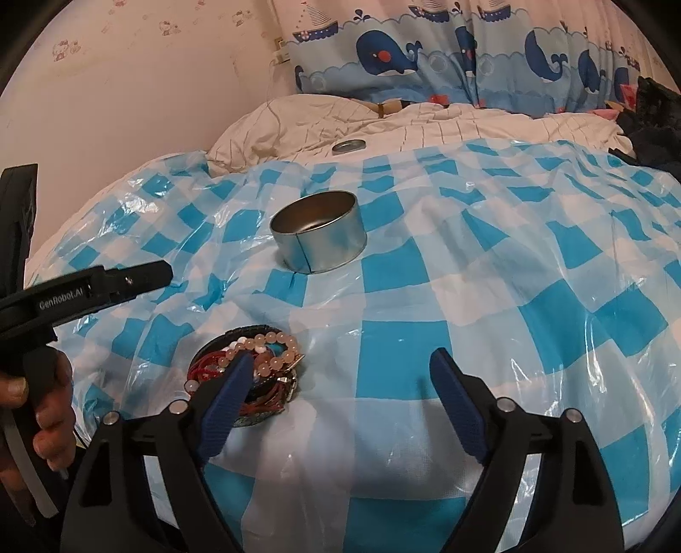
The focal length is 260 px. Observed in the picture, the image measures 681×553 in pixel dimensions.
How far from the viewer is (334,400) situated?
140mm

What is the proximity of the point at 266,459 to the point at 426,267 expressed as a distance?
0.191 metres

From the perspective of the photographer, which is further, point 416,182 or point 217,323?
point 416,182

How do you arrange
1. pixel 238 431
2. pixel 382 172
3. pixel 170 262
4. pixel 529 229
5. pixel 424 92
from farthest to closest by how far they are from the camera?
pixel 424 92
pixel 382 172
pixel 170 262
pixel 529 229
pixel 238 431

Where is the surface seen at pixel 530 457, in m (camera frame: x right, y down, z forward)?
(0.095, 0.086, 0.084)

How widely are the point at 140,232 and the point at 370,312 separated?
44.9cm

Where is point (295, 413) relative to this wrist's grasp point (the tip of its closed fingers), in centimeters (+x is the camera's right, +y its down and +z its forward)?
(-2.9, 4.0, 1.2)

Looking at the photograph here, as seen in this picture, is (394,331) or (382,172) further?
(382,172)

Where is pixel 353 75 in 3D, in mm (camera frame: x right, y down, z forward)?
(52, -893, 851)

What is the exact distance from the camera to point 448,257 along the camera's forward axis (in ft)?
0.708

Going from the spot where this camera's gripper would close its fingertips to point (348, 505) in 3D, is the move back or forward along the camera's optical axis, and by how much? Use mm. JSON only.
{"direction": "back", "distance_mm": 35}

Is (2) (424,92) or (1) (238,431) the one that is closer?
(1) (238,431)

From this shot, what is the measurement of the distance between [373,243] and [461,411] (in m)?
0.221

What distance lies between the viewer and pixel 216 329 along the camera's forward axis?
225mm

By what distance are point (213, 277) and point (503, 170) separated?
482 mm

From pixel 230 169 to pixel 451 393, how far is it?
2.678 feet

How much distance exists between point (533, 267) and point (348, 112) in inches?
40.17

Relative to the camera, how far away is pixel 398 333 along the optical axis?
164 mm

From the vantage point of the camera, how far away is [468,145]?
1.440 ft

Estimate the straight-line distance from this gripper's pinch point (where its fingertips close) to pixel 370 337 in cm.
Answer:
4.0

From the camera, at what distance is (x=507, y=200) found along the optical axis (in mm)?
253

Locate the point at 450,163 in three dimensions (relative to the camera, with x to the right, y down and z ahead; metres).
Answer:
(0.179, -0.201, 0.370)

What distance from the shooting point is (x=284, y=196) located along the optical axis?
371 mm

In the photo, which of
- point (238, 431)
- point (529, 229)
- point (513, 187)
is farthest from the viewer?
point (513, 187)

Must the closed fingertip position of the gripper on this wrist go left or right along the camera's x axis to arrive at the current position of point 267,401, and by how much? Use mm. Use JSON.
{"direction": "left", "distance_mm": 46}

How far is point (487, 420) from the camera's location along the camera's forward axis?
6.5cm

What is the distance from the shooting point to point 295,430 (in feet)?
0.435
